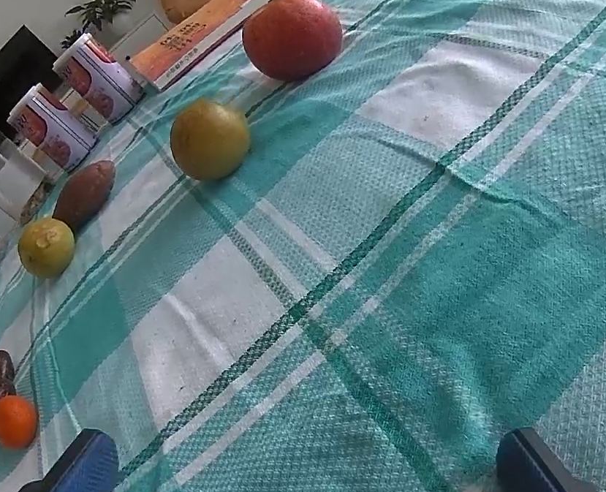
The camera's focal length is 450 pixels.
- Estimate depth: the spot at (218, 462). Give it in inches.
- 5.9 inches
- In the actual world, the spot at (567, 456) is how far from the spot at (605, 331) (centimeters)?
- 3.8 centimeters
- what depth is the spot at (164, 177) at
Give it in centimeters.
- 32.4 centimeters
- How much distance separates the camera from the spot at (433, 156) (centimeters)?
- 18.6 centimeters
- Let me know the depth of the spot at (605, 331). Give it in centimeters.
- 10.6 centimeters
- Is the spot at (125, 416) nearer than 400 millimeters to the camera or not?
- Yes
